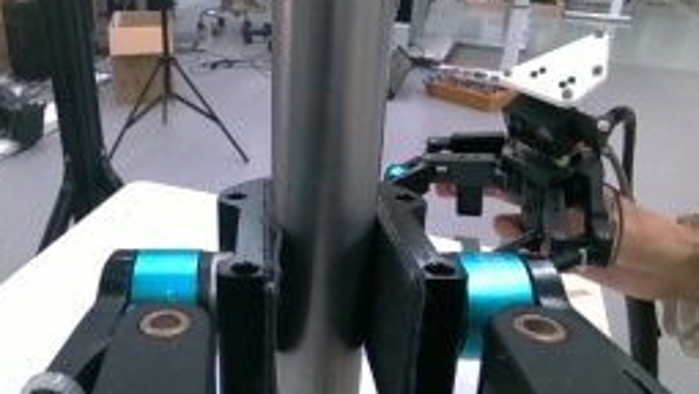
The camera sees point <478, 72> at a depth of 322.9 centimetres.
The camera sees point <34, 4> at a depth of 277.1 centimetres.
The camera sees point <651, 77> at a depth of 370.5 centimetres.
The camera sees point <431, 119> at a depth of 283.5 centimetres.
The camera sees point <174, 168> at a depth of 219.3 centimetres.
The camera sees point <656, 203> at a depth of 227.3 centimetres.
